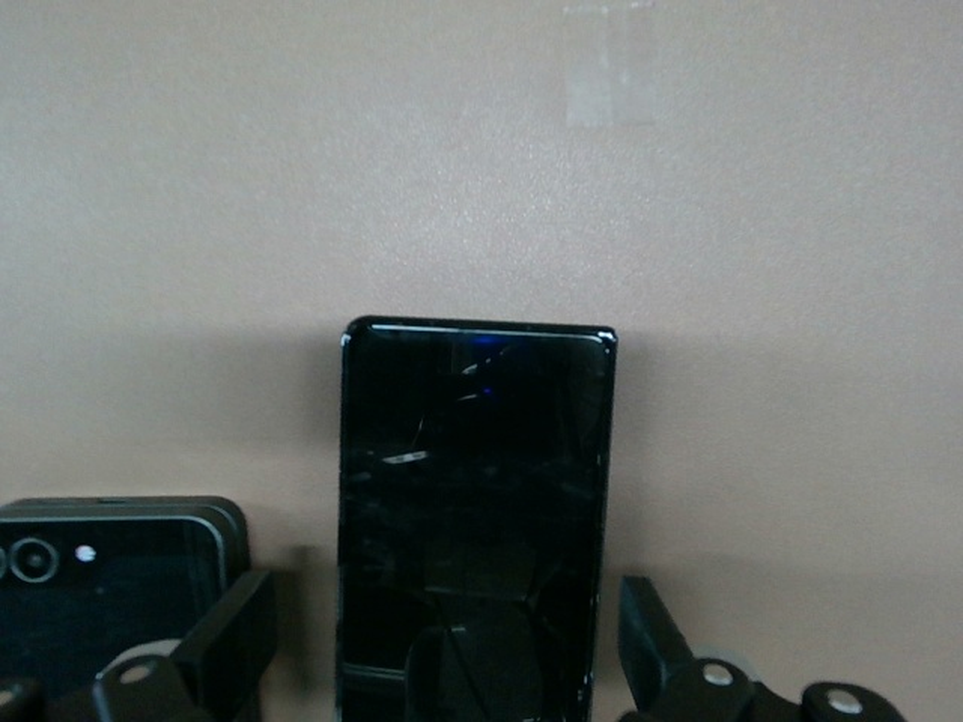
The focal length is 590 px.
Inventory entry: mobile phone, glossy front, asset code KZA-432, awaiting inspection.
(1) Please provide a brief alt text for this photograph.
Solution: Two phones and gripper jaws against a plain surface
(2) on the wrist cam picture how far up or down is the long black phone at (x=474, y=497) from where the fingers aim
Report lengths in mm.
Solution: up by 30
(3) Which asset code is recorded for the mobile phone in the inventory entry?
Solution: The recorded asset code is KZA-432.
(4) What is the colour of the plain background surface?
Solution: Pinkish beige
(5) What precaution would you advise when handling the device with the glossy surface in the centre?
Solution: Grip it gently by its edges to avoid scratching or cracking the glossy surface.
(6) how far r the fingers from the small squarish black phone at (x=106, y=579)
Report lengths in mm.
Solution: 92
